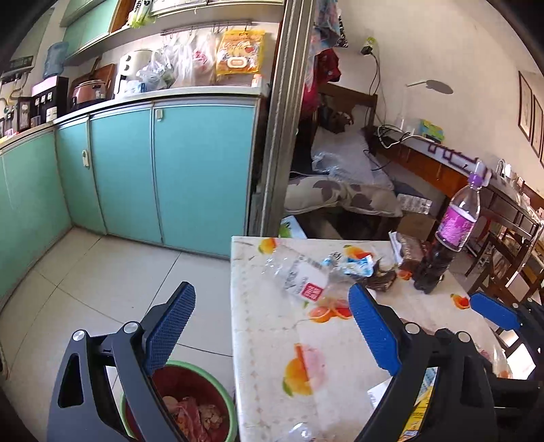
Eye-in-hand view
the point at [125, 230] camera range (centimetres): 92.2
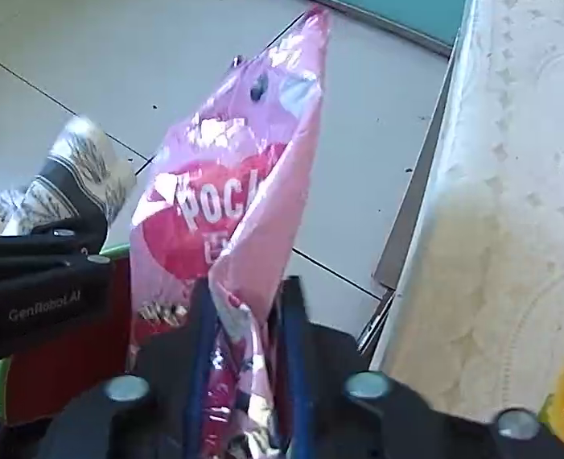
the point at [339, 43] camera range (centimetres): 85.1
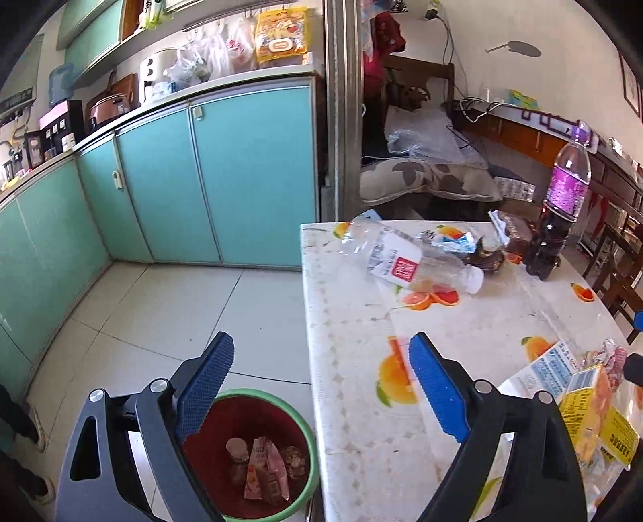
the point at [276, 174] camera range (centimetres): 74.2
